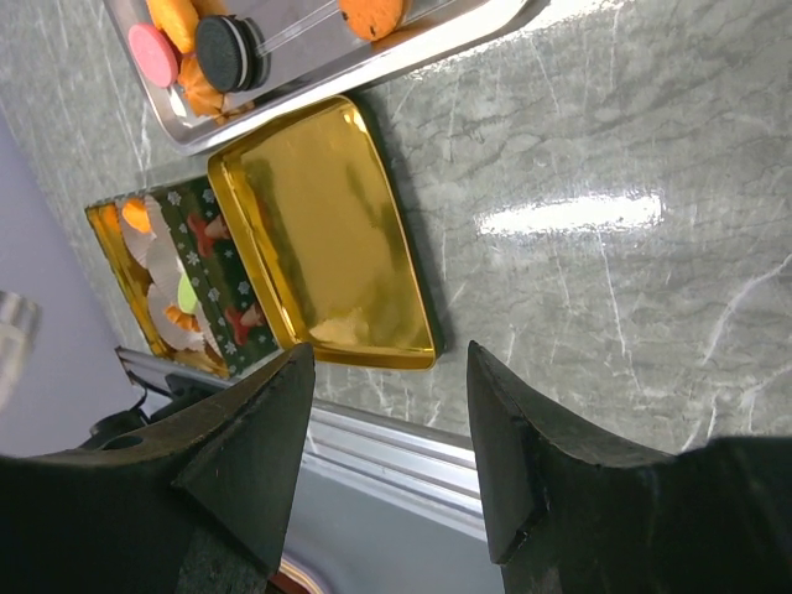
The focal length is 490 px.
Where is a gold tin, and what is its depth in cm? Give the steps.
Pixel: (301, 186)
Edges: (276, 120), (371, 366)
Apparent span = sqrt((371 - 276)**2 + (366 - 120)**2) = 264 px
Physical span ~ 18.1 cm
Depth = focal length * physical span / apparent span = 490 * 18.1 / 264 = 33.6 cm
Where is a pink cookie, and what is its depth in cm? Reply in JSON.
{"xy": [152, 52], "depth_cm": 35.8}
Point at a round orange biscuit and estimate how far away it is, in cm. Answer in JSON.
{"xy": [366, 24], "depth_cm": 24.1}
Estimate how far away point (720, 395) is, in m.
0.218
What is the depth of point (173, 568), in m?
0.067
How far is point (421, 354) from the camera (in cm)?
32.6
